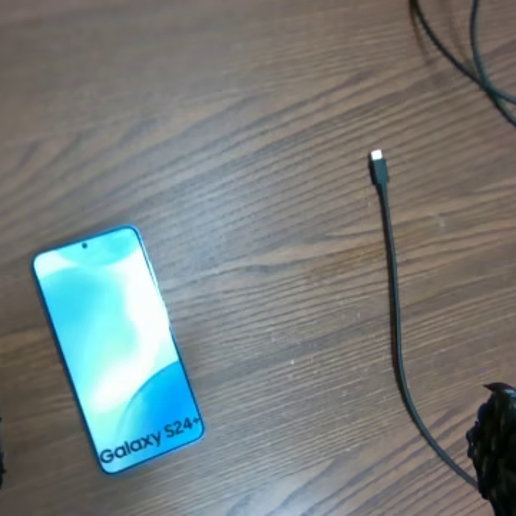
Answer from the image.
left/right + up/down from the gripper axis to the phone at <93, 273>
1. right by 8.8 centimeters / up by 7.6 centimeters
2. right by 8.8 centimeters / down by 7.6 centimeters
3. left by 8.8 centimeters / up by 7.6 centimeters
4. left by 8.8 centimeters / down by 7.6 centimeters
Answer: 4. left by 8.8 centimeters / down by 7.6 centimeters
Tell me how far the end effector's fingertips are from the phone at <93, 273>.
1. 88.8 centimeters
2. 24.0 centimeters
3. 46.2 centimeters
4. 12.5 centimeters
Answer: 2. 24.0 centimeters
